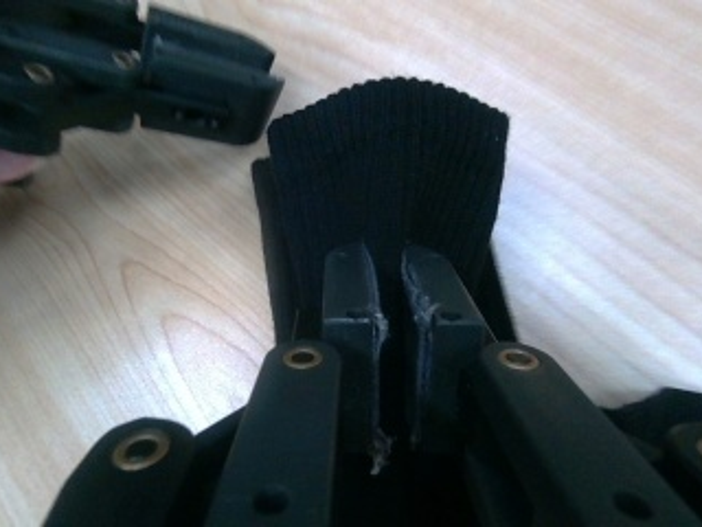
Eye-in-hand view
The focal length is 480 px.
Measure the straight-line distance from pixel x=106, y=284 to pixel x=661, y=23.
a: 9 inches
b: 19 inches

a: 9 inches

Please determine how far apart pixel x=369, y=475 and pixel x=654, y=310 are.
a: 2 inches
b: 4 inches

b: 4 inches

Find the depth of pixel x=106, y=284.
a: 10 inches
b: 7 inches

b: 7 inches

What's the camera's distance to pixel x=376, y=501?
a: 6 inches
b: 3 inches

b: 3 inches

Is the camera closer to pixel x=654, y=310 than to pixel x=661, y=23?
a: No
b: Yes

b: Yes

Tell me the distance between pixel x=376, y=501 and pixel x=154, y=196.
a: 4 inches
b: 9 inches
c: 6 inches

c: 6 inches

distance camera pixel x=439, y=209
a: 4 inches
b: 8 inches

a: 4 inches

